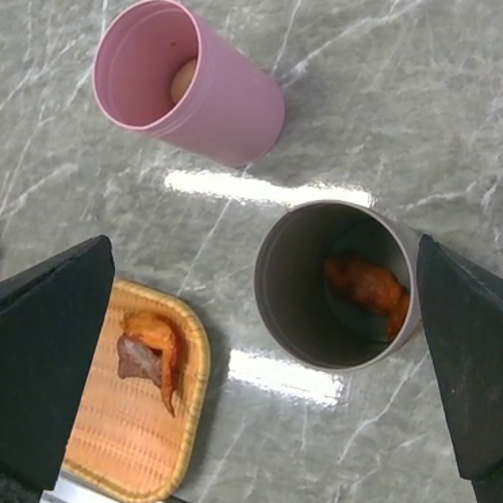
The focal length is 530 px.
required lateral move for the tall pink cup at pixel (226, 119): left
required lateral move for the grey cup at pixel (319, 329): right
